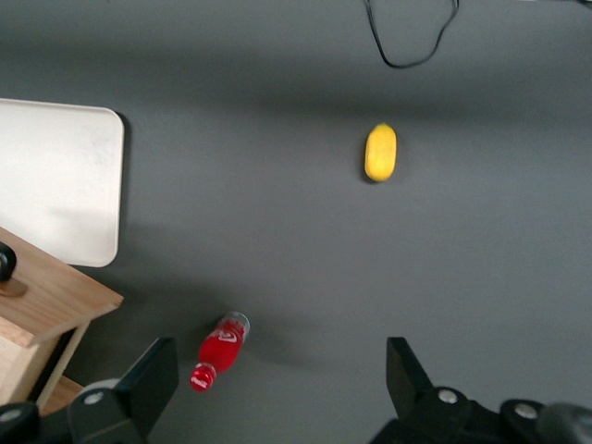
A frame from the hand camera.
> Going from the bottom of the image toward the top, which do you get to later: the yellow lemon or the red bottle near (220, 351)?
the yellow lemon
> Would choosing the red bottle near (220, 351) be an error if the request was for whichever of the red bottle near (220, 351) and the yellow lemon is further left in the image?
no
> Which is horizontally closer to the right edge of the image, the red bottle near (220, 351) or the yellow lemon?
the yellow lemon
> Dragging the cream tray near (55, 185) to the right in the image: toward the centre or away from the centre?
toward the centre
